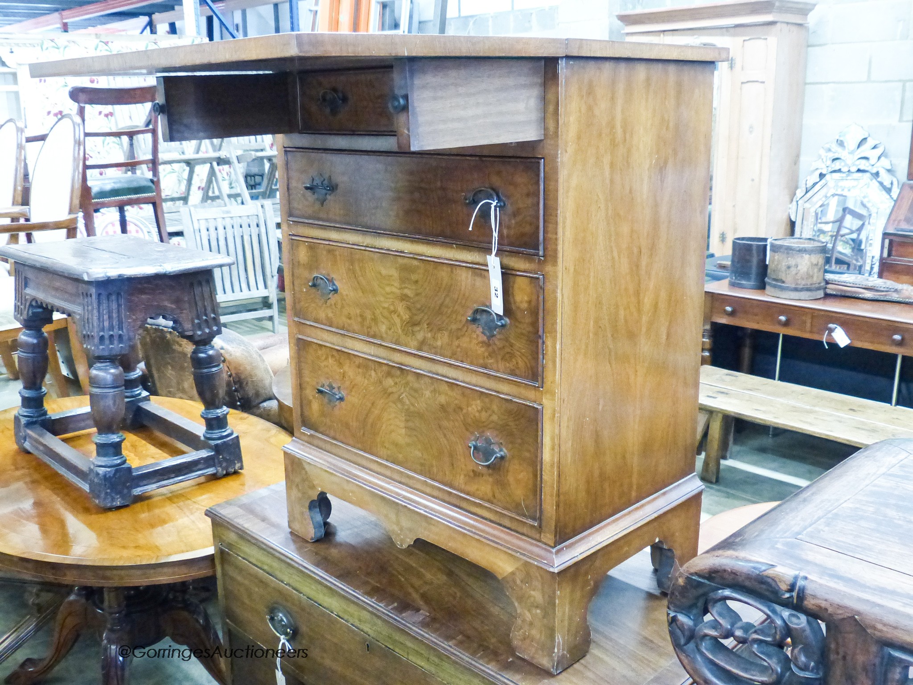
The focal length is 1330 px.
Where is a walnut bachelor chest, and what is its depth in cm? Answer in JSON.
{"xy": [422, 308], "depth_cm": 198.9}
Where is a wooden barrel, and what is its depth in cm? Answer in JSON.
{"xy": [796, 269], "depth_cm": 415.3}
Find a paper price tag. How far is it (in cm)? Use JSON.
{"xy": [496, 284], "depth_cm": 185.6}
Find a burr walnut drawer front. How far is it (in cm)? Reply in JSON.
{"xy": [419, 195], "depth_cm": 194.6}
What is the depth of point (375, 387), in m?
2.10
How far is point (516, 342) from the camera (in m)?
1.87
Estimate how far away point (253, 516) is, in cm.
236.9
